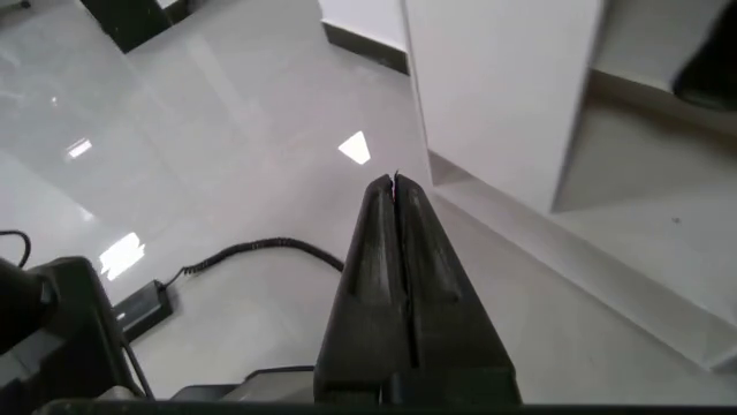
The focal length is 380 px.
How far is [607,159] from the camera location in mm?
621

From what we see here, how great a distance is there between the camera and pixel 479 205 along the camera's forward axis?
0.792 metres

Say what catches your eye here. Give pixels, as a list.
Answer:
- coiled black cable [259, 244]

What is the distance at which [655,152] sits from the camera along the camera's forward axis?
23.80 inches

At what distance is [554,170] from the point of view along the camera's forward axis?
0.517m

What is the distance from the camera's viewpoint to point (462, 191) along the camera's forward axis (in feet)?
2.684

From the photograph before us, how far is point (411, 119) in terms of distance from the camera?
0.996 metres

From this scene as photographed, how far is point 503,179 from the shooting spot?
59.8cm

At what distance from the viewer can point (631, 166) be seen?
612mm
